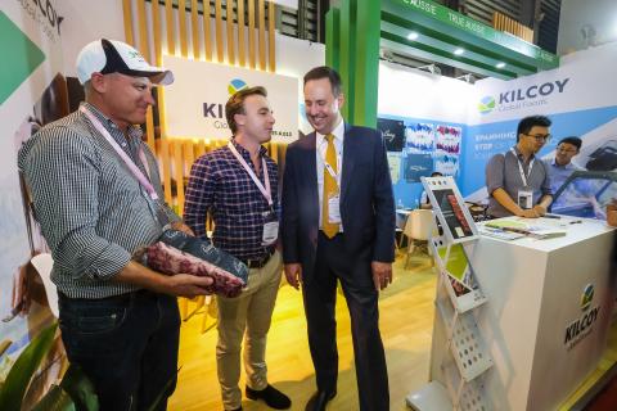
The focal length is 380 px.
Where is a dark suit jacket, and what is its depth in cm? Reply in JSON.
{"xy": [354, 199], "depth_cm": 153.0}
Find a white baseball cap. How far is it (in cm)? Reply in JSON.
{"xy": [117, 62], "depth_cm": 109.2}
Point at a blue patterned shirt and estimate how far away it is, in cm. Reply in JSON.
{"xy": [230, 202], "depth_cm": 157.4}
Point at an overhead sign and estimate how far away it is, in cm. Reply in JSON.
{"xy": [214, 94], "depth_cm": 297.1}
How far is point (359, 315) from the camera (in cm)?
156.6
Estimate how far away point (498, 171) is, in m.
2.299
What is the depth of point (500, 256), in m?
1.571
